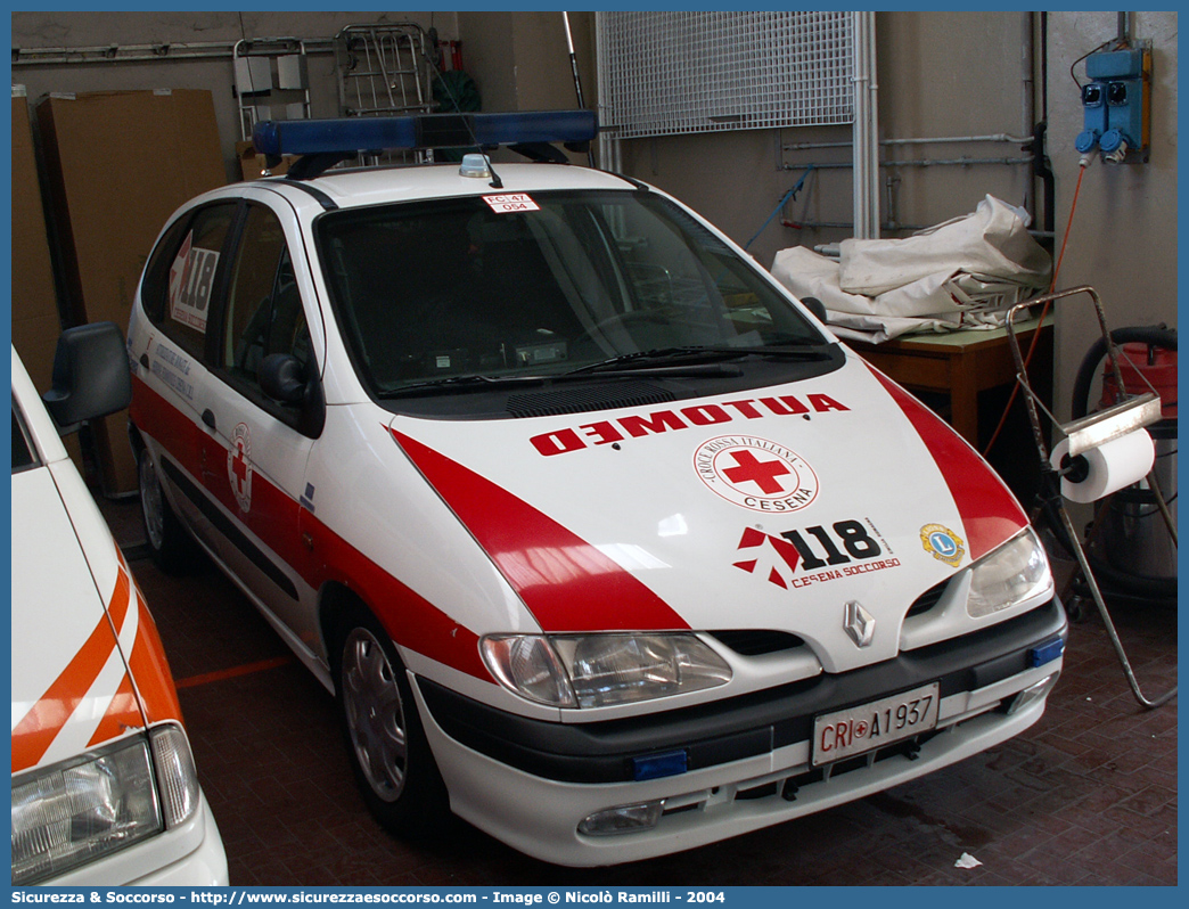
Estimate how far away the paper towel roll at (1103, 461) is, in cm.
327.3
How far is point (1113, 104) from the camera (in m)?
3.893
